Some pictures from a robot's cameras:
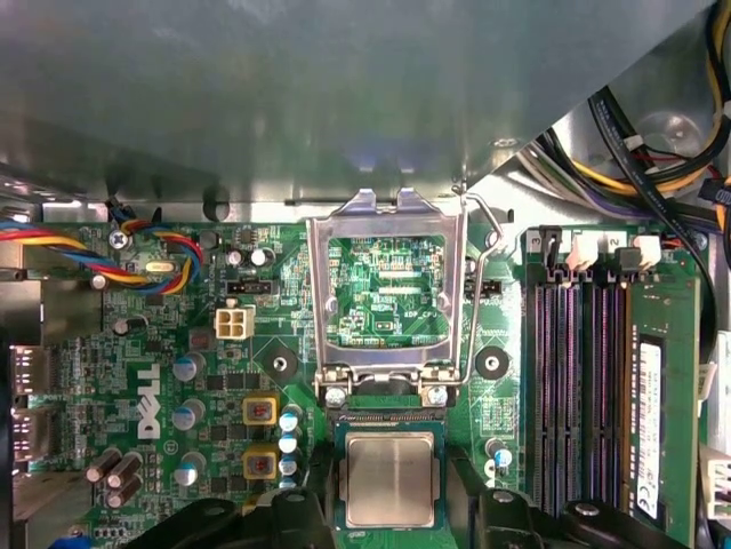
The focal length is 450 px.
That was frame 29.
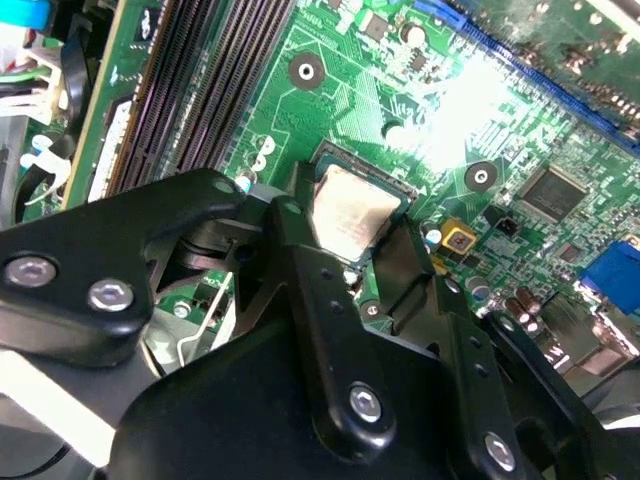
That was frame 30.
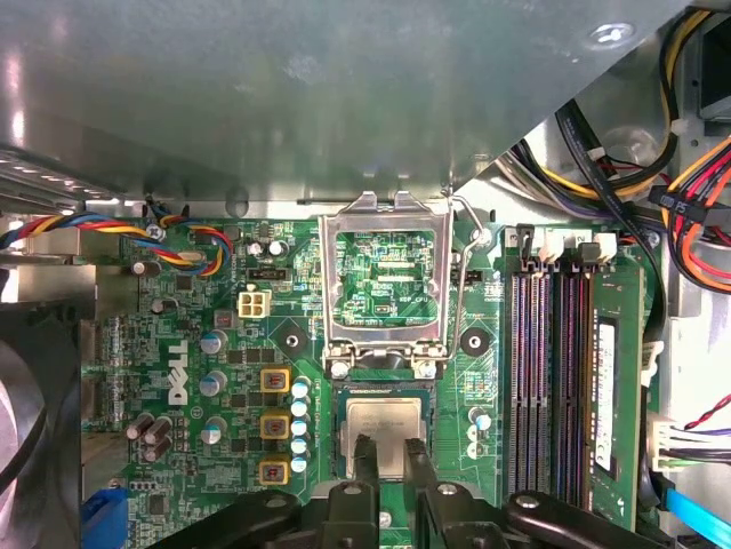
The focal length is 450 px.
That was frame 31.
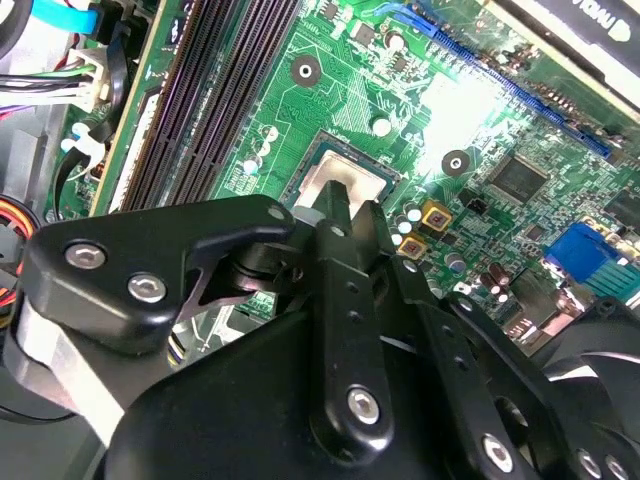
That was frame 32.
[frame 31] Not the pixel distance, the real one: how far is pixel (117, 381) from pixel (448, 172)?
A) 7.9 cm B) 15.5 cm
B) 15.5 cm

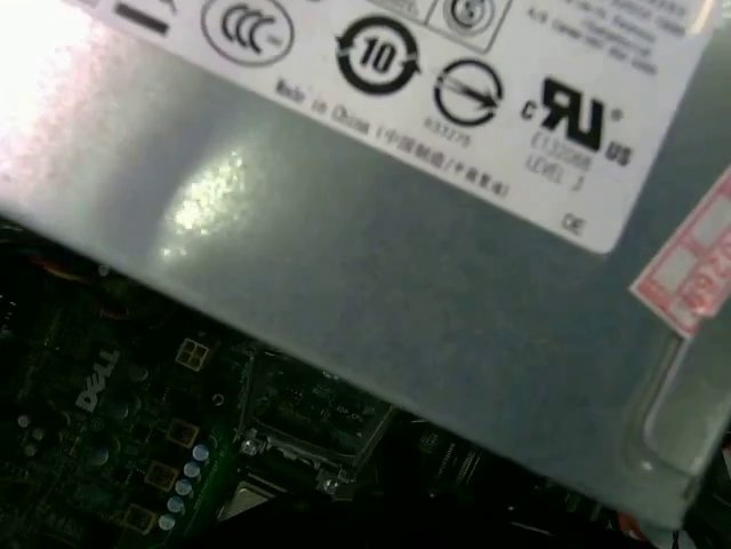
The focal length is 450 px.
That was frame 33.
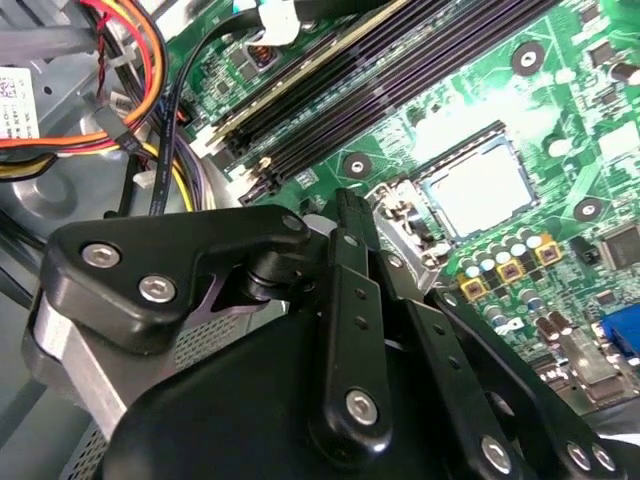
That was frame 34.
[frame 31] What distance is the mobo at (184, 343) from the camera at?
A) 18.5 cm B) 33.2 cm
A) 18.5 cm

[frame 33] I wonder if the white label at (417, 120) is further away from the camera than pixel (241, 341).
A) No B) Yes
A) No

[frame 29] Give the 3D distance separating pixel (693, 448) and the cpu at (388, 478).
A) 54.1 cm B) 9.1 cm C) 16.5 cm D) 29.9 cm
B) 9.1 cm

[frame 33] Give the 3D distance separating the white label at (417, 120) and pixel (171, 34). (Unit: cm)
2.2 cm.

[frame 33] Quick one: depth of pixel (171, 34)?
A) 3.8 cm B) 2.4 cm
A) 3.8 cm

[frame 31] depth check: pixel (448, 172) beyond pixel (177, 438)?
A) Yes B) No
B) No

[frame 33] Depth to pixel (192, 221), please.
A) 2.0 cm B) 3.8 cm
B) 3.8 cm

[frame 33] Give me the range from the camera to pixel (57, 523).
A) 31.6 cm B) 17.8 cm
B) 17.8 cm

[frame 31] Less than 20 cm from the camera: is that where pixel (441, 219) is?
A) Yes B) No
A) Yes

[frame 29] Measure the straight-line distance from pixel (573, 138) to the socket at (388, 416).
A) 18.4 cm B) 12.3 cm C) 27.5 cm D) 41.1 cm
B) 12.3 cm

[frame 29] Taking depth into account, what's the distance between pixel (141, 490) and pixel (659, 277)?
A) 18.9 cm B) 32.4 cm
A) 18.9 cm

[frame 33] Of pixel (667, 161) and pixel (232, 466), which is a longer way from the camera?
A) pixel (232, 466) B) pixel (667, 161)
A) pixel (232, 466)

